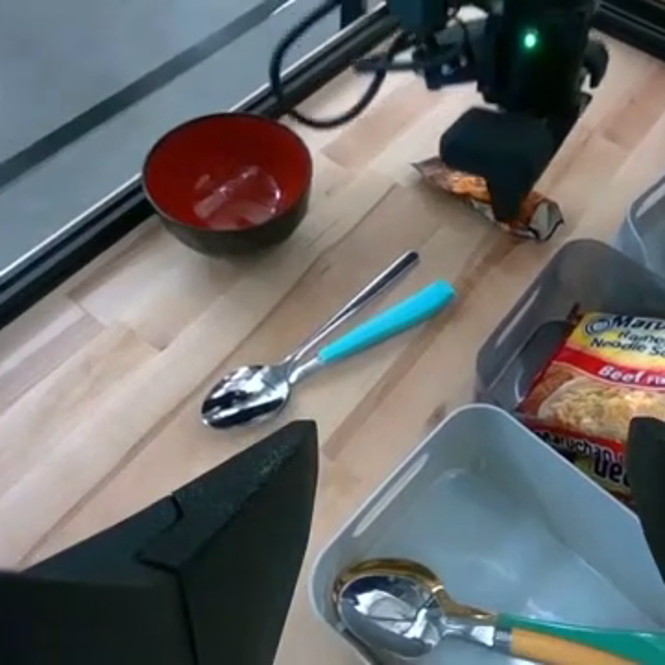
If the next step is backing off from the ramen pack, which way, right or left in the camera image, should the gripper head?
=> left
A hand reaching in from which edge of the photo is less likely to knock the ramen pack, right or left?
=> left
